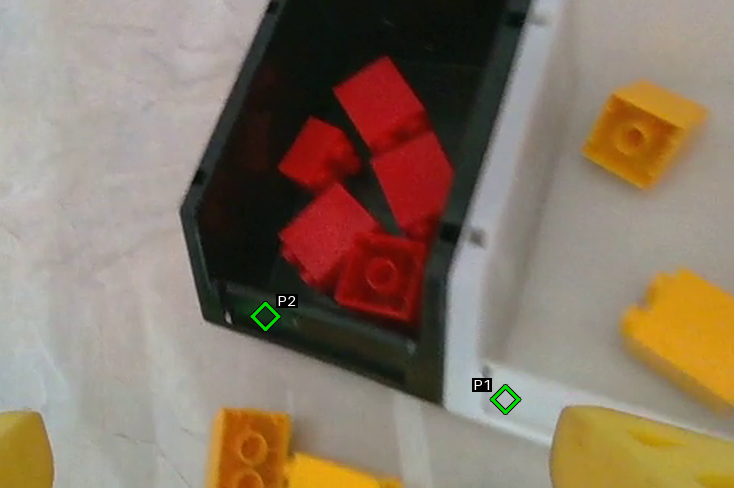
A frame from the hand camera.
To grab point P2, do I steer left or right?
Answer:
left
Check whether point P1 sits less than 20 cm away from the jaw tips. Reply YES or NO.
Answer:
YES
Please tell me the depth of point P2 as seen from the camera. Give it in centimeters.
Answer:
28.4 cm
